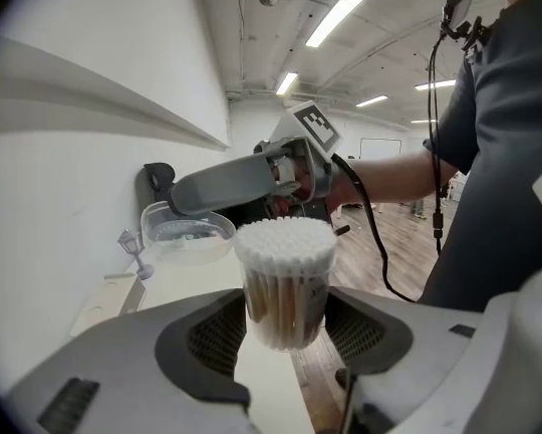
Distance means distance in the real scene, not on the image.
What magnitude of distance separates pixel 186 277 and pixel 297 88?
18.301ft

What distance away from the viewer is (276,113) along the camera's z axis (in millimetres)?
4613

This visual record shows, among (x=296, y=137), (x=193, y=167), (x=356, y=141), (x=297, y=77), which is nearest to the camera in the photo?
(x=296, y=137)

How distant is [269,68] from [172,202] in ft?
14.956

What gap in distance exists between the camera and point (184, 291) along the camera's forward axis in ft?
1.414

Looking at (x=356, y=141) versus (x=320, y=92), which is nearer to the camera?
(x=320, y=92)

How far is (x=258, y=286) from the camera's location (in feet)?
0.272

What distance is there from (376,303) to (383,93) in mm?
6523

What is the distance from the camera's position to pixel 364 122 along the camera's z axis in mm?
4670

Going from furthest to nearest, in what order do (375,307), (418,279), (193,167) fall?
(193,167)
(418,279)
(375,307)

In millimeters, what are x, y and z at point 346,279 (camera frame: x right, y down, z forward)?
(740, 635, 1340)

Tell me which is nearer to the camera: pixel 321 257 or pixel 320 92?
pixel 321 257

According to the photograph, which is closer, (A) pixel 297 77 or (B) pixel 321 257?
(B) pixel 321 257

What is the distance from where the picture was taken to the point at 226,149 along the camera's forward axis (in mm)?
4307

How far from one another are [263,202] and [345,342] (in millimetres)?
146

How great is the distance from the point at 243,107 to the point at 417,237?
19.006 feet

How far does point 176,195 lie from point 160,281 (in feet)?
1.838

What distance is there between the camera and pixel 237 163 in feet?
0.325

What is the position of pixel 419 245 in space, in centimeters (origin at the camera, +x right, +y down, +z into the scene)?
(216.0, 45.5, 162.7)

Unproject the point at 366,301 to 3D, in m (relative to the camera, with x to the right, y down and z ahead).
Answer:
(0.054, 0.050, 0.072)

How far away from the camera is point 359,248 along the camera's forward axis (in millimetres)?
1779

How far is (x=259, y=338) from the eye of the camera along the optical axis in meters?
0.101

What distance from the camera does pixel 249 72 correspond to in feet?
9.621
